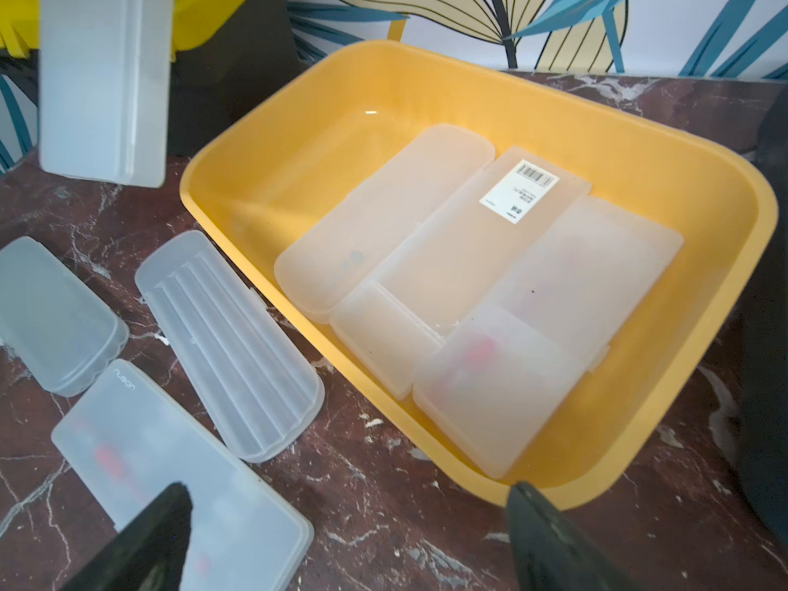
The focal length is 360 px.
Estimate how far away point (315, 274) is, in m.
0.28
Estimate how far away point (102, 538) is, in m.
0.25
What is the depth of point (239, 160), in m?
0.34
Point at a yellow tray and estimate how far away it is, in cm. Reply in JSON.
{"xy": [284, 164], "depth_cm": 37.6}
